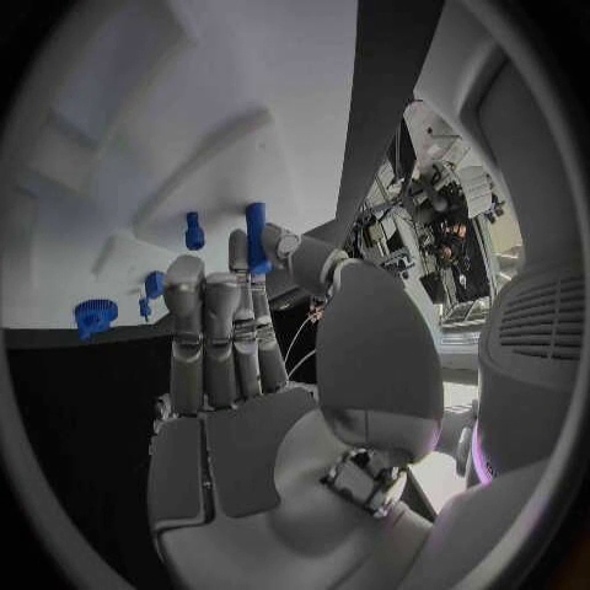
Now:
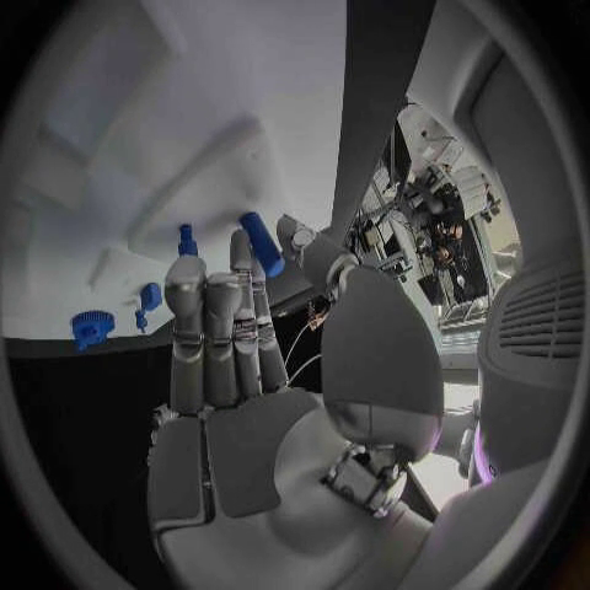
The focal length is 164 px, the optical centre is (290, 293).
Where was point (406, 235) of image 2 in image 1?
[409, 232]
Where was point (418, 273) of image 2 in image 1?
[420, 270]
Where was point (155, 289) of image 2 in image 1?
[160, 278]
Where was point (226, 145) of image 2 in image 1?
[235, 135]
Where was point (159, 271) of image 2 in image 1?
[164, 259]
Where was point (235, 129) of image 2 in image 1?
[244, 120]
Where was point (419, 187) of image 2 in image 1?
[423, 184]
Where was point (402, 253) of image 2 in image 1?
[405, 250]
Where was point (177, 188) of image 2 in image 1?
[185, 177]
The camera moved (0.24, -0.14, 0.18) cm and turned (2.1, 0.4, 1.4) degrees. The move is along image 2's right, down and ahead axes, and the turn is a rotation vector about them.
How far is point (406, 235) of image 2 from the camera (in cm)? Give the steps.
In image 1: (409, 232)
Lens distortion: too large to triangulate
Depth by eye: about 232.7 cm
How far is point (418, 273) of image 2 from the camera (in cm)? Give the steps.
In image 1: (420, 270)
Lens distortion: too large to triangulate
Depth by eye: about 239.7 cm
